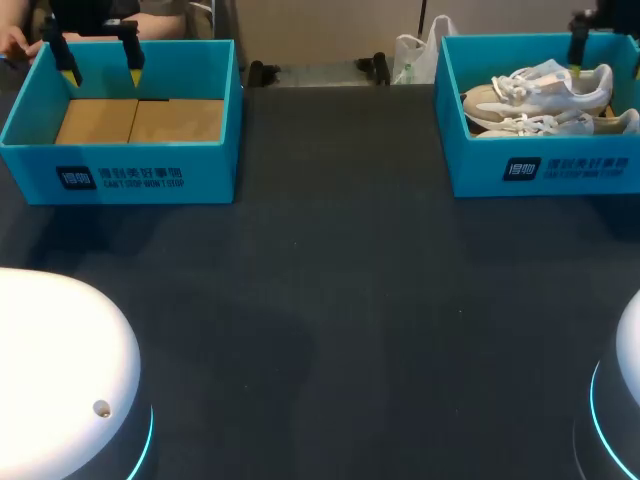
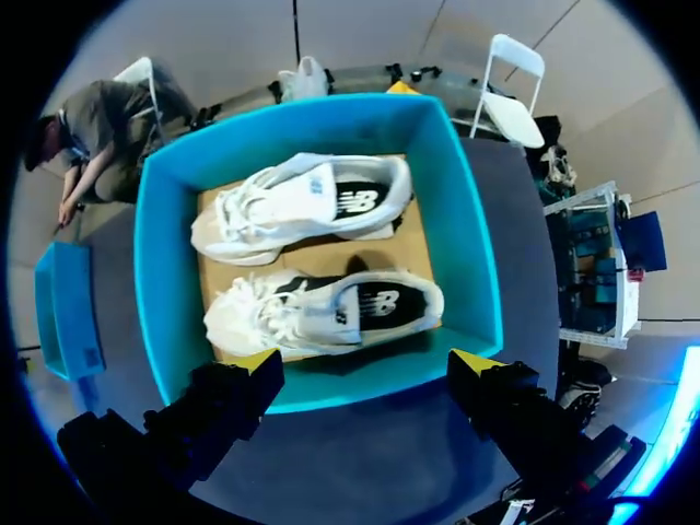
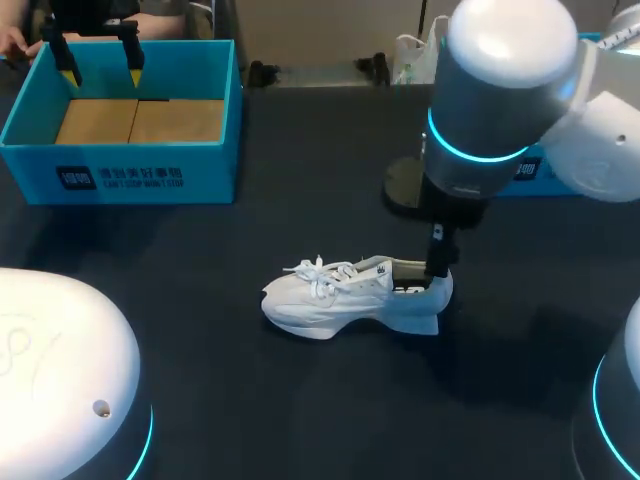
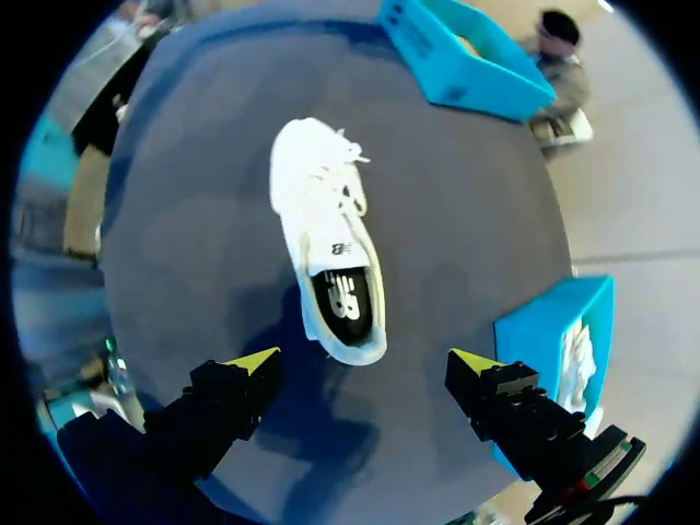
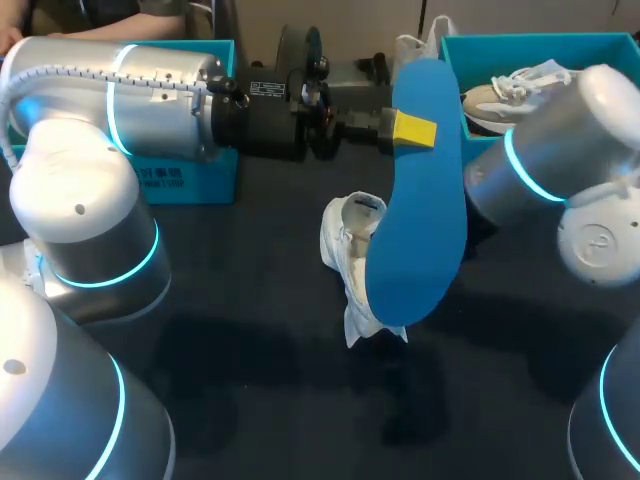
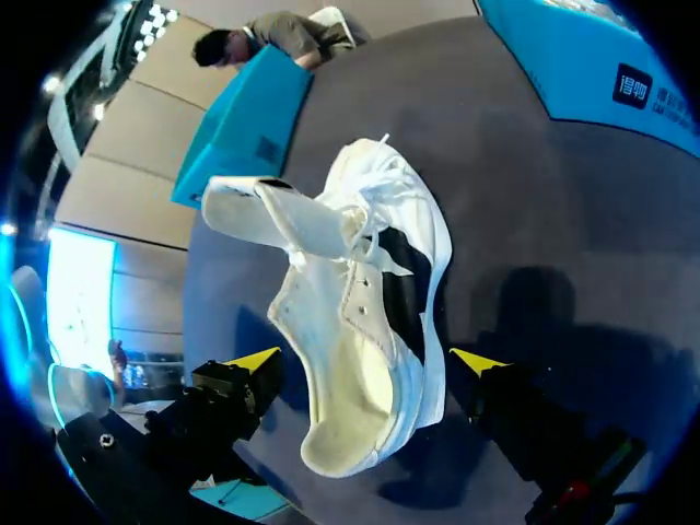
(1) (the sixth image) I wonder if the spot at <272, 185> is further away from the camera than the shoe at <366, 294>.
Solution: No.
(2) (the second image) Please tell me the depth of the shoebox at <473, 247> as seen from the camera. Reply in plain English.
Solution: 0.226 m, roughly.
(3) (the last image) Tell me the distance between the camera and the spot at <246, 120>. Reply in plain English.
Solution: The spot at <246, 120> sits about 0.282 m away.
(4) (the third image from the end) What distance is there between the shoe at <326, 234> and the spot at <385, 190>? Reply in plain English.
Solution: It's about 0.147 m.
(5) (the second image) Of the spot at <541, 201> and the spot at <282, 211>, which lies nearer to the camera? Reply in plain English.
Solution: The spot at <282, 211> sits closer.
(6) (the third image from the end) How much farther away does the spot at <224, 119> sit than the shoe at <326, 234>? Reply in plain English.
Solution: Estimated 0.055 m.
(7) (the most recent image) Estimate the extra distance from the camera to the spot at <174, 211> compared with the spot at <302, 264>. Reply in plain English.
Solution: Roughly 1.141 m.
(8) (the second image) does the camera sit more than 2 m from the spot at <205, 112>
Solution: No.
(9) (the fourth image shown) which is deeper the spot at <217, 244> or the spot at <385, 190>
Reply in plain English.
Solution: The spot at <385, 190> is the farther one.
